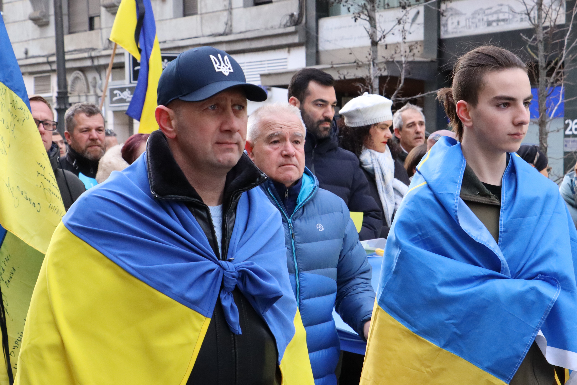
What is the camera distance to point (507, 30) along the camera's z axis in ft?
45.1

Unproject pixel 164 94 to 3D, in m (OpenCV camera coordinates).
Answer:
(-0.39, -0.31, 2.21)

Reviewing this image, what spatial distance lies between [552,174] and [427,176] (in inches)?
452

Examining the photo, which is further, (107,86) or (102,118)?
(107,86)

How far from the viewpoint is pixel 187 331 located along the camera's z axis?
2.06m

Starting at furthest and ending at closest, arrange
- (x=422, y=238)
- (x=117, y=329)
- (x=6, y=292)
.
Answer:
(x=6, y=292) → (x=422, y=238) → (x=117, y=329)

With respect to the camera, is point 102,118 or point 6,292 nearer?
point 6,292

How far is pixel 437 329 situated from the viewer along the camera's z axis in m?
2.37

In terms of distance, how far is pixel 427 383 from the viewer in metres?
2.39

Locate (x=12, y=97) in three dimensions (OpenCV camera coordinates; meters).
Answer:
(-1.40, -0.48, 3.56)

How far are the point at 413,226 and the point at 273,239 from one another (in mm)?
503

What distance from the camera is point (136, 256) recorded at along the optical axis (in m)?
2.07

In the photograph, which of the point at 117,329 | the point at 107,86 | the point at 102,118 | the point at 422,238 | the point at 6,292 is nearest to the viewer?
the point at 117,329

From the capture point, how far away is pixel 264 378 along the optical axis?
7.10ft

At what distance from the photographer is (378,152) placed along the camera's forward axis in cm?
558

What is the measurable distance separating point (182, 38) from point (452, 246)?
59.1 feet

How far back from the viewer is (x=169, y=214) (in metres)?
2.14

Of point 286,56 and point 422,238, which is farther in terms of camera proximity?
point 286,56

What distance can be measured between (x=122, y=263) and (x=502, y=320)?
124 cm

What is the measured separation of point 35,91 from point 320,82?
70.8 ft

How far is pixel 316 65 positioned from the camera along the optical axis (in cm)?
1681

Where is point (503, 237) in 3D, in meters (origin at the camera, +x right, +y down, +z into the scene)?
(0.74, 0.15, 2.38)

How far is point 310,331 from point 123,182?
124cm
